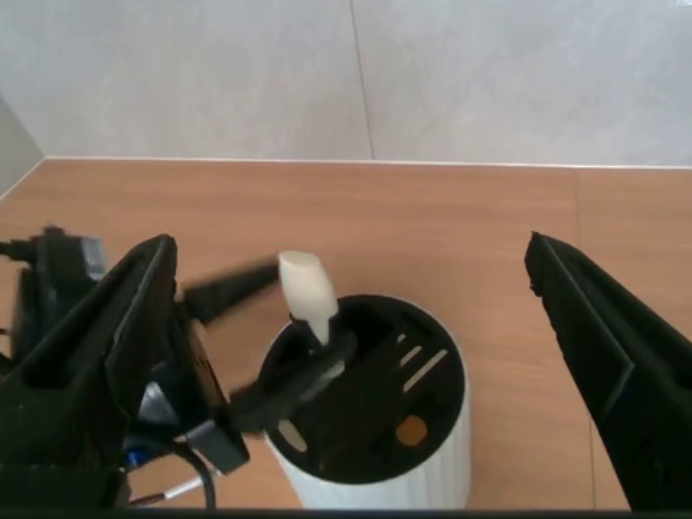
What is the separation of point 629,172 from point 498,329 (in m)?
0.34

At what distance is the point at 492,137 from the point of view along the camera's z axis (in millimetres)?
721

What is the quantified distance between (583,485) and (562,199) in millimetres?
420

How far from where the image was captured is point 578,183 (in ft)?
2.37

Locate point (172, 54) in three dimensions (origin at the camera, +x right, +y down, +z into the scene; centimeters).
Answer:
(-29.3, -34.6, 77.1)

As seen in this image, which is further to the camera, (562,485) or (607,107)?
(607,107)

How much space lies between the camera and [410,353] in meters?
0.36

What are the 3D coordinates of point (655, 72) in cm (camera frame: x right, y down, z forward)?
(37.7, -22.9, 59.3)

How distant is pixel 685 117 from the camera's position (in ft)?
2.04

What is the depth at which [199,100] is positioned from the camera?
829mm

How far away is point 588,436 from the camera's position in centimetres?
47.7

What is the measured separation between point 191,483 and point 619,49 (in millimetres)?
706

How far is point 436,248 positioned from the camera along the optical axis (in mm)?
701

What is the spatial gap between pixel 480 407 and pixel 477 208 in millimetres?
340

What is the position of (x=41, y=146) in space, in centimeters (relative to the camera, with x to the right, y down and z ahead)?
(-68.6, -25.5, 101.1)

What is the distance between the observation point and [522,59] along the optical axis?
0.62 metres

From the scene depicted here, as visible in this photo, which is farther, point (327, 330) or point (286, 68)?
point (286, 68)

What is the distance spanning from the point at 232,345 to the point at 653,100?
63.2 cm

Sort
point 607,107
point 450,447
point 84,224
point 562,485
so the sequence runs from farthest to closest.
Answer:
point 84,224
point 607,107
point 562,485
point 450,447

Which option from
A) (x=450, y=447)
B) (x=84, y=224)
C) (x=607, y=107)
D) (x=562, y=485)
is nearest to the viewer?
(x=450, y=447)

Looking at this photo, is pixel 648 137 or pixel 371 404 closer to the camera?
pixel 371 404

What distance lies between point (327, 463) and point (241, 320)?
14.42 inches

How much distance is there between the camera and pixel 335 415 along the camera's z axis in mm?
342
